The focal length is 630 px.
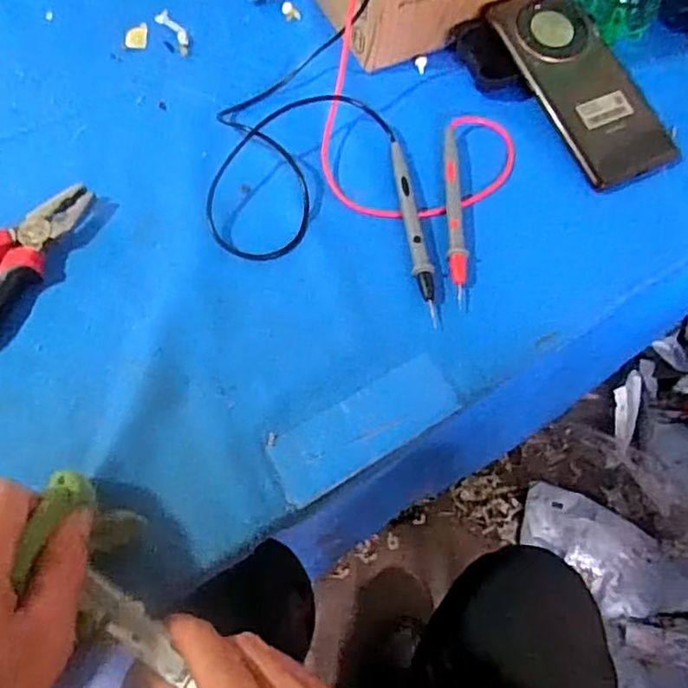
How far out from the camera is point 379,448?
1.199 feet

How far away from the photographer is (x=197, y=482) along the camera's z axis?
0.354m

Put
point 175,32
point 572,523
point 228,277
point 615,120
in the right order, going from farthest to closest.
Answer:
1. point 572,523
2. point 175,32
3. point 615,120
4. point 228,277

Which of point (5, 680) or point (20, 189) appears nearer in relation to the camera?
point (5, 680)

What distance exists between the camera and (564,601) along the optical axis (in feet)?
1.635

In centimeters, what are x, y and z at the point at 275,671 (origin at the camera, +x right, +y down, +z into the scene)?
(-3.1, 15.0, 29.0)

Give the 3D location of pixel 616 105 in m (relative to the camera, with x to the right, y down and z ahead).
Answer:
(0.201, -0.176, 0.467)

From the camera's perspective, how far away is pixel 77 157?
0.464 meters

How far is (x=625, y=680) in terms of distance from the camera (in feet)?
2.784

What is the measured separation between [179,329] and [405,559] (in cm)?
65.9

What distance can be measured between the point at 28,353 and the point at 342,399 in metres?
0.197

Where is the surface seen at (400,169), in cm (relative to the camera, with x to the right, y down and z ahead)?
(4.0, -12.2, 44.5)

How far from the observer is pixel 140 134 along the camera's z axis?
47.4 cm

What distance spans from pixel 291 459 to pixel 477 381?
0.401 feet

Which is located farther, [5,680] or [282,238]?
[282,238]

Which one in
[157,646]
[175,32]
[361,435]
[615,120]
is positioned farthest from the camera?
[175,32]

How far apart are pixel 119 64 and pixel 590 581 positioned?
89.1 centimetres

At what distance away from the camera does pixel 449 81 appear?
505 mm

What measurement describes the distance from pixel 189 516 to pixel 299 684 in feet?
0.343

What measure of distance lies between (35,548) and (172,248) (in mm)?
208

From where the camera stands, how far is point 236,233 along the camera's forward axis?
1.406 feet

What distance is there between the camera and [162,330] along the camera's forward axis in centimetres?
39.5
